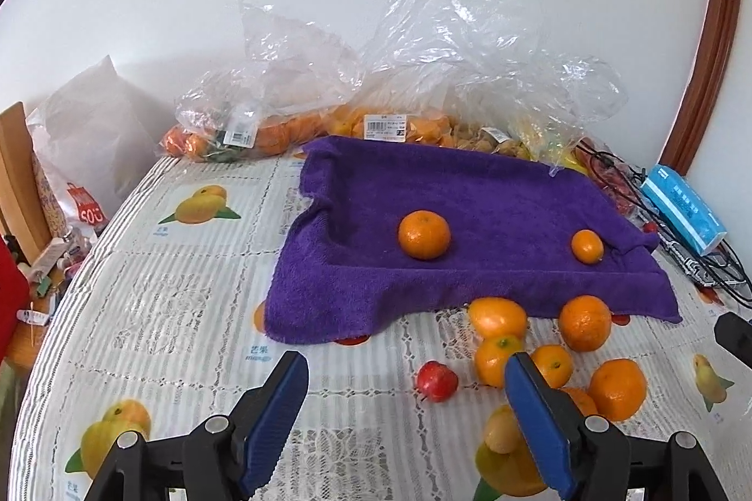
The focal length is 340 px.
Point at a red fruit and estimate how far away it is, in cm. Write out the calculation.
Pixel: (437, 380)
Endpoints: (423, 397), (448, 367)
Apparent span = √((448 − 423)² + (397 − 367)²) = 39 px
True span ≈ 2.2 cm
Distance from the camera = focal length × true span / apparent span = 340 × 2.2 / 39 = 19.2 cm
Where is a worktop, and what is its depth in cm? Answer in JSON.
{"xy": [325, 464], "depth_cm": 15.3}
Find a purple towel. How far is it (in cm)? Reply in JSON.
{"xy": [467, 197], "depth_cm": 36.2}
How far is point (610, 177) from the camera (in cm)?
42.9
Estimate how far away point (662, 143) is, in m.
0.572
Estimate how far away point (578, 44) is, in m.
0.432
